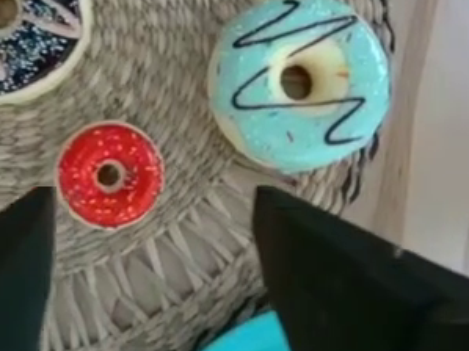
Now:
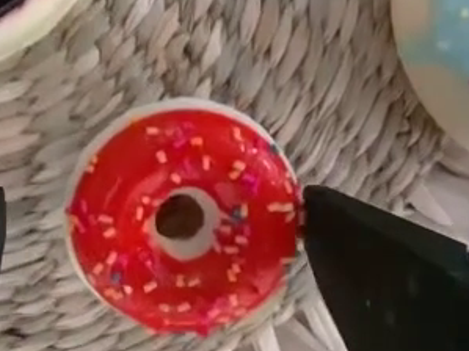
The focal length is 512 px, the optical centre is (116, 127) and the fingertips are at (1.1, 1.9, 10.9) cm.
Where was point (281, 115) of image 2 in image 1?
[158, 132]
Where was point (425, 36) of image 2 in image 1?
[215, 98]
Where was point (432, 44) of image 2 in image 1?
[216, 102]
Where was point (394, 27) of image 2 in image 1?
[208, 94]
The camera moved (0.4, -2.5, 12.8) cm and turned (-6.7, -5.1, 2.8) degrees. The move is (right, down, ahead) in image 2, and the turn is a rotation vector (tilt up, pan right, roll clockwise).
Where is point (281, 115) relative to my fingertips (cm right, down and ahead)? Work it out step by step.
Same point in image 1: (158, 132)
Lens distortion: small
With the camera's turn undone = (158, 132) rotated by (6.7, 5.1, -2.8) degrees = (203, 68)
Shift in x = 203 − 281 = -78 px
Pixels from centre = 203 − 116 = 87 px
Depth = (focal length × move right − pixels from centre × move ahead) ÷ shift = (512 × 0.4 − 87 × 12.8) ÷ (-78) = (204.8 − 1113.6) ÷ (-78) = -908.8 ÷ (-78) = 11.7 cm
Right of the camera = (x − centre x) × depth ÷ focal length = (281 − 116) × 11.7 ÷ 512 = 3.8 cm
Down from the camera = (y − centre y) × depth ÷ focal length = (115 − 127) × 11.7 ÷ 512 = -0.3 cm
From the fingertips = (right, down, depth) − fingertips = (3.8, -0.3, 11.7) − (1.1, 1.9, 10.9) = (2.7, -2.2, 0.8) cm
Would the fingertips close on that exact spot? maybe
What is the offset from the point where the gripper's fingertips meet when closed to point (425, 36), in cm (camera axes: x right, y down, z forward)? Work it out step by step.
Same point in image 1: (215, 98)
Lens distortion: small
With the camera's turn undone = (215, 98) rotated by (6.7, 5.1, -2.8) degrees = (262, 30)
Shift in x = 262 − 425 = -163 px
Pixels from centre = 262 − 116 = 146 px
Depth = (focal length × move right − pixels from centre × move ahead) ÷ shift = (512 × 0.4 − 146 × 12.8) ÷ (-163) = (204.8 − 1868.8) ÷ (-163) = -1664 ÷ (-163) = 10.2 cm
Right of the camera = (x − centre x) × depth ÷ focal length = (425 − 116) × 10.2 ÷ 512 = 6.2 cm
Down from the camera = (y − centre y) × depth ÷ focal length = (36 − 127) × 10.2 ÷ 512 = -1.8 cm
From the fingertips = (right, down, depth) − fingertips = (6.2, -1.8, 10.2) − (1.1, 1.9, 10.9) = (5.1, -3.7, -0.7) cm
Would the fingertips close on that exact spot? no
